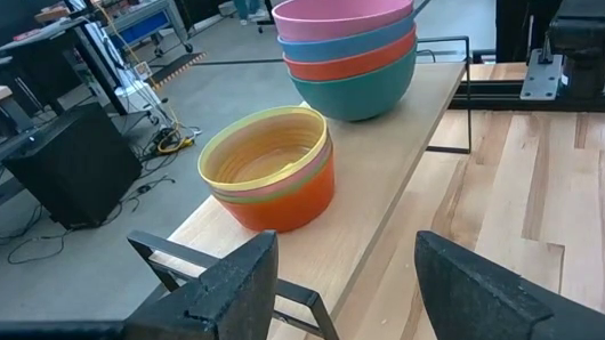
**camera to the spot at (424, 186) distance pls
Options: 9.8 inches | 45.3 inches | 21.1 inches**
21.1 inches

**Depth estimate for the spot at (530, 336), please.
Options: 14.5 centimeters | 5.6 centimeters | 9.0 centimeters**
5.6 centimeters

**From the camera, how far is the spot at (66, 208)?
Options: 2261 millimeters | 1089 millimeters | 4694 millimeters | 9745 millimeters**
2261 millimeters

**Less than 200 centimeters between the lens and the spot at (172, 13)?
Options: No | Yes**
No

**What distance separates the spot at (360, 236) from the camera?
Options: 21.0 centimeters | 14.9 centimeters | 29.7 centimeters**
29.7 centimeters

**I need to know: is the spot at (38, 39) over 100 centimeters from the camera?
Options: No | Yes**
Yes

